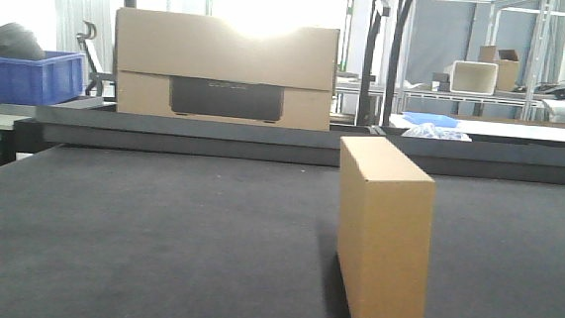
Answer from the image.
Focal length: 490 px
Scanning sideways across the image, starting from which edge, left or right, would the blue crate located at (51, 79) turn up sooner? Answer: Left.
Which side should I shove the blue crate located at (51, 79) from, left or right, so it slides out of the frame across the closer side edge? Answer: Right.
